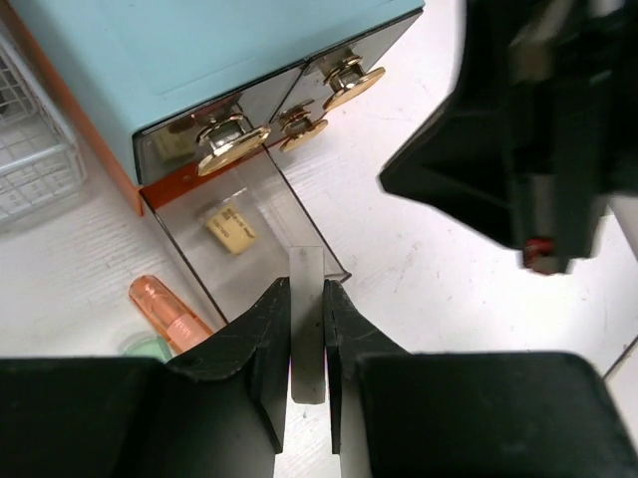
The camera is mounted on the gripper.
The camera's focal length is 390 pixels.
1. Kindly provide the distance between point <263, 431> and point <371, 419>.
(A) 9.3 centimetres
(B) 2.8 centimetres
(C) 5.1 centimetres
C
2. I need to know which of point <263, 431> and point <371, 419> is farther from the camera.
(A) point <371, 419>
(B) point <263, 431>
B
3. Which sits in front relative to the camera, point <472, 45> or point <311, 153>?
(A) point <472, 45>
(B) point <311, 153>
A
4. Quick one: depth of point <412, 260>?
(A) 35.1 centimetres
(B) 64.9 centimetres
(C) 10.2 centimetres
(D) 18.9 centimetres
A
